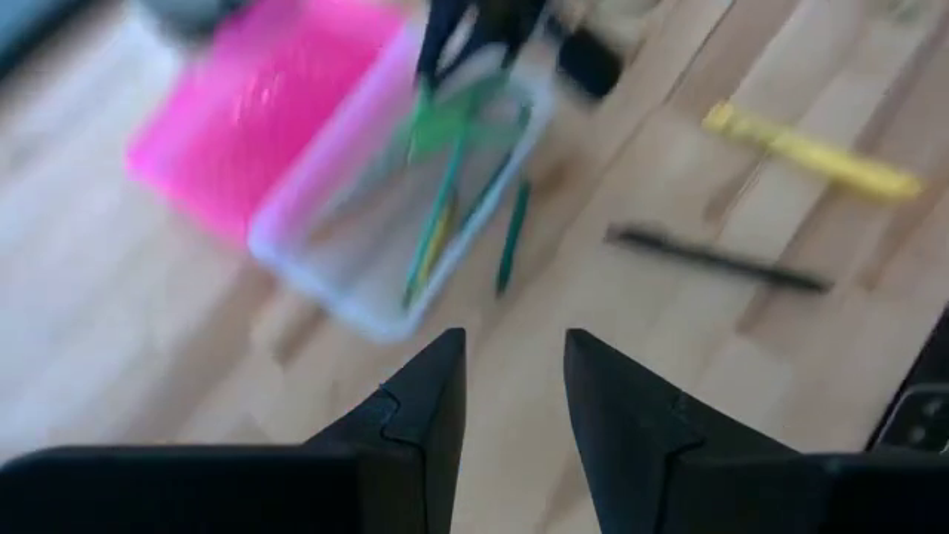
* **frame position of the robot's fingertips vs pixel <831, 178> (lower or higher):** lower
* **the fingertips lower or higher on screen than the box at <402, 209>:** lower
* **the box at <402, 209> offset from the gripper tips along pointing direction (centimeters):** 25
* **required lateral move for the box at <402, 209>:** left
